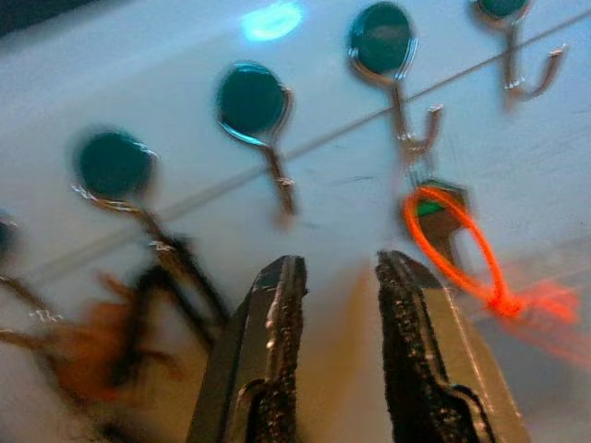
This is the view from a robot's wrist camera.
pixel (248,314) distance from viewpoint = 3.2 inches.
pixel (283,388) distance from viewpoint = 2.8 inches.
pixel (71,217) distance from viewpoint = 4.3 inches.
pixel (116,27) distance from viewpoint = 4.0 inches.
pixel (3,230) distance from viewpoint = 4.2 inches.
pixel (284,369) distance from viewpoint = 2.9 inches.
